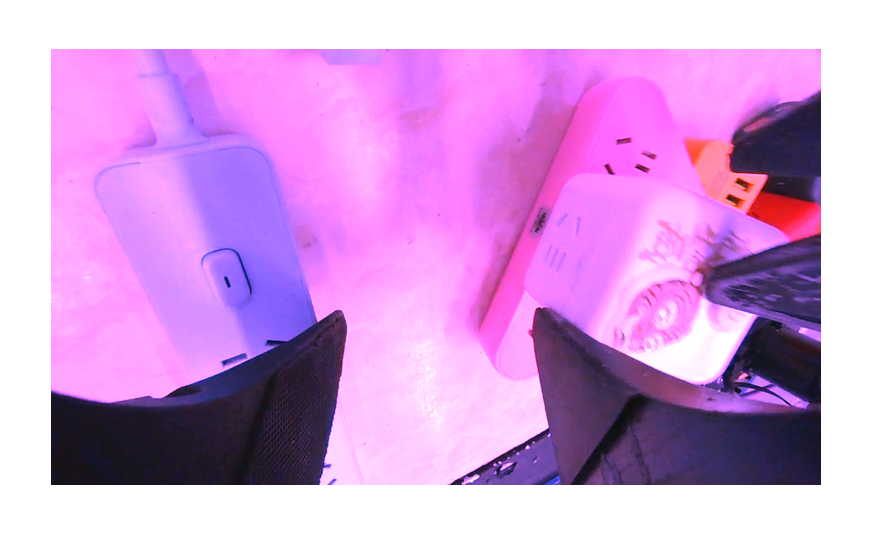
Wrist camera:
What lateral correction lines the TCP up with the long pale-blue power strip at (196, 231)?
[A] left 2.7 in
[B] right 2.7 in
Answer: [A] left 2.7 in
